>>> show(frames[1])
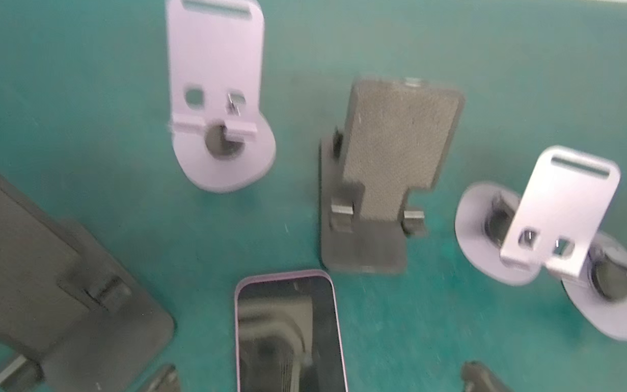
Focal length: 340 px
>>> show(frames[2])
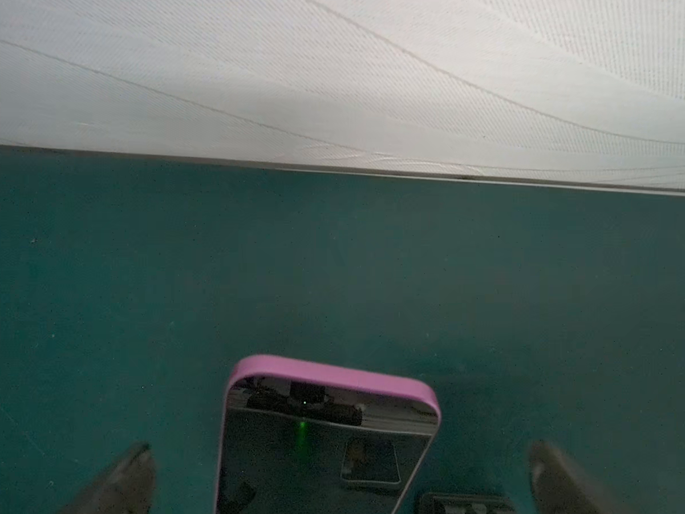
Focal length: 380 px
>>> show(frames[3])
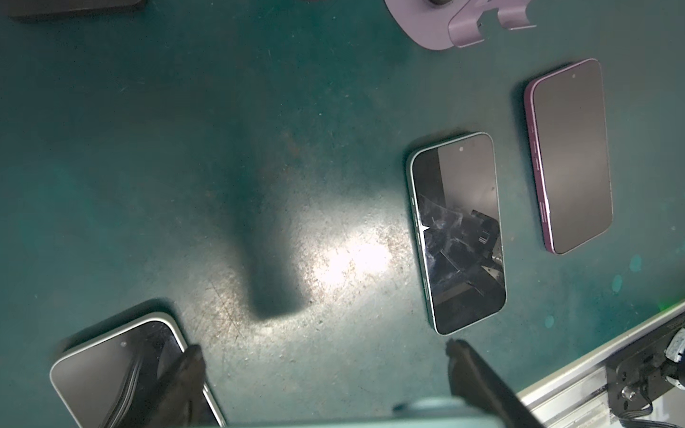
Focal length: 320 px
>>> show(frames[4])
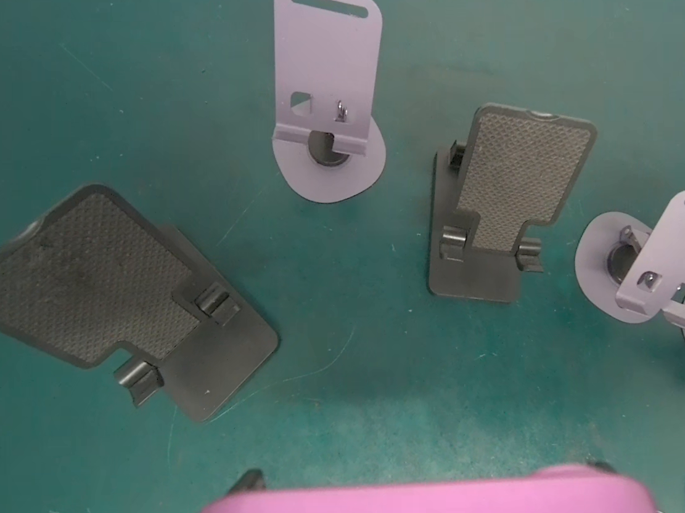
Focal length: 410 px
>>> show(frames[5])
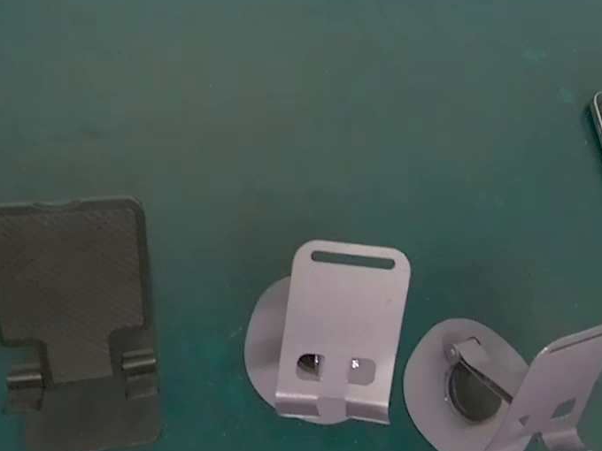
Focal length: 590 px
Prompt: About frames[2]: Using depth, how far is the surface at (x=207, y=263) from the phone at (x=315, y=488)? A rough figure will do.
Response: 8 inches

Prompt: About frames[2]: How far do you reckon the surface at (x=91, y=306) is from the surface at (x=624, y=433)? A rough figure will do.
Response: 16 inches

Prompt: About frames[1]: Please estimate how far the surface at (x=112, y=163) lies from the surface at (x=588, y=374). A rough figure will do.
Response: 16 inches

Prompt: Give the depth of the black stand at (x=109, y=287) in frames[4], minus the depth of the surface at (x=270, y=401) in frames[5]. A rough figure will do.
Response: -5 inches

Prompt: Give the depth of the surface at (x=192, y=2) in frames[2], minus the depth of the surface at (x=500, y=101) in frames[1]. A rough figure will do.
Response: -6 inches

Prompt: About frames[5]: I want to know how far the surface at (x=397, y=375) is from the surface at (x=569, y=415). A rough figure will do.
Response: 4 inches

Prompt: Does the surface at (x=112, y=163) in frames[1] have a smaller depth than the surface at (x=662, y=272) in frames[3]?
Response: yes

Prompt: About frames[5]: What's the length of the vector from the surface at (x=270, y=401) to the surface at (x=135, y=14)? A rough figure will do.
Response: 11 inches

